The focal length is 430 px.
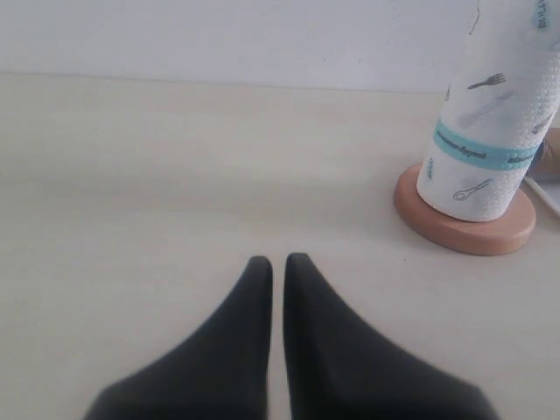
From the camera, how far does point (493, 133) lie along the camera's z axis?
33.7 centimetres

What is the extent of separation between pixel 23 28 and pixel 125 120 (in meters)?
0.236

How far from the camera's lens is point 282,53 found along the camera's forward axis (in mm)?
650

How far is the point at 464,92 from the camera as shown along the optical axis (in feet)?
1.107

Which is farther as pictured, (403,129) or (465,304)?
(403,129)

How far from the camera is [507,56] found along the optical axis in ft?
0.993

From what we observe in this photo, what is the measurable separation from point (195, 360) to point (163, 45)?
648mm

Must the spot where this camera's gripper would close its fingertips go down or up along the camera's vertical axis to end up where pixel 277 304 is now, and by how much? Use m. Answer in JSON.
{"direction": "down", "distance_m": 0.055}

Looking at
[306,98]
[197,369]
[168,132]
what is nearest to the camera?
[197,369]

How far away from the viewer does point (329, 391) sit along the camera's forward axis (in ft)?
0.179

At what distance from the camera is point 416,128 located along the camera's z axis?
58.7 cm

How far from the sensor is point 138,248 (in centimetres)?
37.3

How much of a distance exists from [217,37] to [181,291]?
0.428m

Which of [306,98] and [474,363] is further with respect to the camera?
[306,98]

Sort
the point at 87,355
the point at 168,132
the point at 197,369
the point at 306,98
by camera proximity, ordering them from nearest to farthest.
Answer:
1. the point at 197,369
2. the point at 87,355
3. the point at 168,132
4. the point at 306,98

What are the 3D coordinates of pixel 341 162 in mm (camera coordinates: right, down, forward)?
(74, -33, 505)

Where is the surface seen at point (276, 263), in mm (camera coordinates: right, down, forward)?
(-2, 62, 366)

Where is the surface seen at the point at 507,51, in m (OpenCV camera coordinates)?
(0.159, -0.096, 0.301)

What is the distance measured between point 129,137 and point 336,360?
0.507 meters

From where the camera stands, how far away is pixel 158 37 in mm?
638

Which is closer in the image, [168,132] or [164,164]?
[164,164]

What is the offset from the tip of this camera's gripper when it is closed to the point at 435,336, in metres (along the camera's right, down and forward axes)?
(0.112, 0.074, 0.194)

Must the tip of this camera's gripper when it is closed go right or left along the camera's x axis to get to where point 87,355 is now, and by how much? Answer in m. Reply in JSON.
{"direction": "left", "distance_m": 0.128}

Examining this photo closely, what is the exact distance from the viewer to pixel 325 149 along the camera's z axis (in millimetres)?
528

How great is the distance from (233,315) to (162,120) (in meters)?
0.521

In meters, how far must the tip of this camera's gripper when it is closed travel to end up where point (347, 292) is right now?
0.235

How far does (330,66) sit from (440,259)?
0.382m
